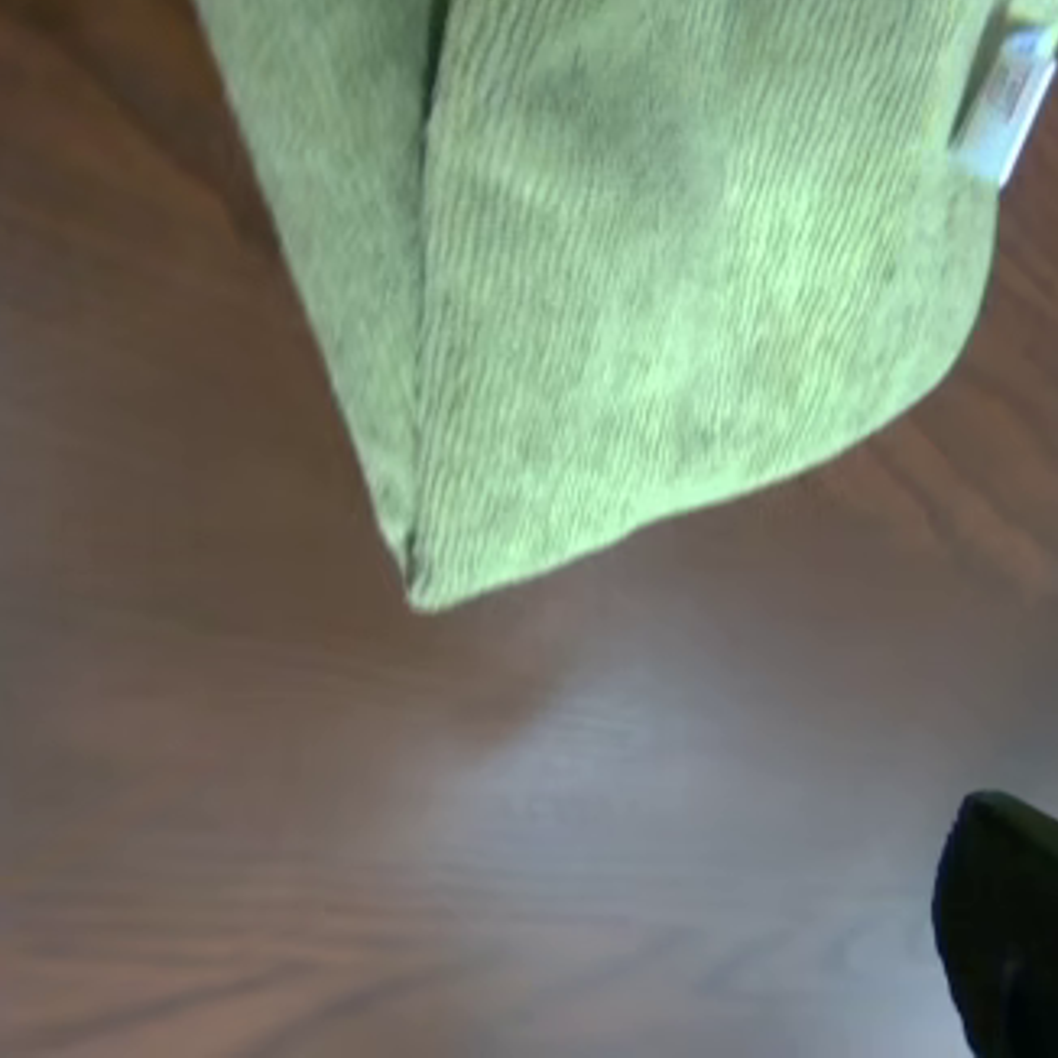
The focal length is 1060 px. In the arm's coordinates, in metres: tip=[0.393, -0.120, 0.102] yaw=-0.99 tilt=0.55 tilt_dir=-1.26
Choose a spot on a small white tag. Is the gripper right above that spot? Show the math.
Small white tag: pixel (1023, 69)
Going straight down, the gripper lands at: (96, 351)
Offset right in the picture ≈ 0.155 m
Offset up in the picture ≈ 0.038 m
Picture right, in the arm's axes = (cos(yaw), sin(yaw)) = (cos(-0.99), sin(-0.99)) = (0.549, -0.836)
Picture up, in the arm's axes = (-sin(yaw), cos(yaw)) = (0.836, 0.549)
Move = offset right * picture right + offset up * picture up = 0.155 * (0.549, -0.836) + 0.038 * (0.836, 0.549) = (0.117, -0.109) m
Target = tip + move = (0.393, -0.120) + (0.117, -0.109) = (0.510, -0.229) m
Length of the move = sqrt(0.117^2 + (-0.109)^2) = 0.160 m
Lined up (within 0.02 m)? 0.160 >= 0.02, so no
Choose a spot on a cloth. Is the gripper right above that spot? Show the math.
Cloth: pixel (598, 95)
Going straight down, the gripper lands at: (96, 351)
Offset right in the picture ≈ 0.068 m
Offset up in the picture ≈ 0.042 m
Picture right, in the arm's axes = (cos(yaw), sin(yaw)) = (cos(-0.99), sin(-0.99)) = (0.549, -0.836)
Picture up, in the arm's axes = (-sin(yaw), cos(yaw)) = (0.836, 0.549)
Move = offset right * picture right + offset up * picture up = 0.068 * (0.549, -0.836) + 0.042 * (0.836, 0.549) = (0.072, -0.034) m
Target = tip + move = (0.393, -0.120) + (0.072, -0.034) = (0.465, -0.154) m
Length of the move = sqrt(0.072^2 + (-0.034)^2) = 0.080 m
Lined up (within 0.02 m)? 0.080 >= 0.02, so no
